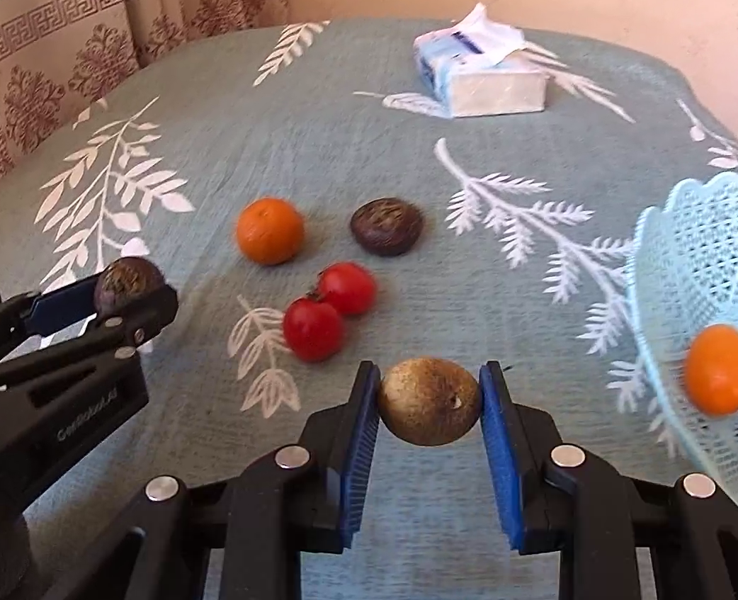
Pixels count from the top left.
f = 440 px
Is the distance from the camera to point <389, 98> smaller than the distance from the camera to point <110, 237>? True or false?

false

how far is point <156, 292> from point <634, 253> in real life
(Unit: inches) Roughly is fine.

8 inches

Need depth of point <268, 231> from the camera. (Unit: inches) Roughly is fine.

9 inches

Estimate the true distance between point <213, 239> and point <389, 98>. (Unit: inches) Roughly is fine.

9 inches

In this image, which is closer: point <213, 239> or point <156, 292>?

point <156, 292>

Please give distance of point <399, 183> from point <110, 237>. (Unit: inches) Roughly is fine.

9 inches

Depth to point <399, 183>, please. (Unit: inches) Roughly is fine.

12 inches

